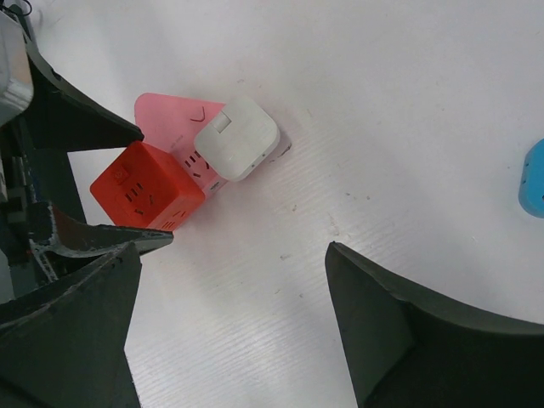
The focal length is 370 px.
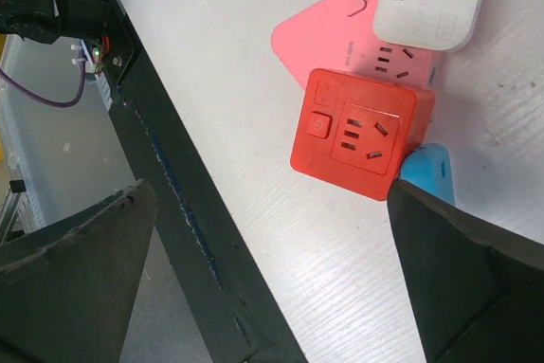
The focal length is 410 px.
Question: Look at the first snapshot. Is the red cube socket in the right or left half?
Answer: left

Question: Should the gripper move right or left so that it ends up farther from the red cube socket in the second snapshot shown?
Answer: left

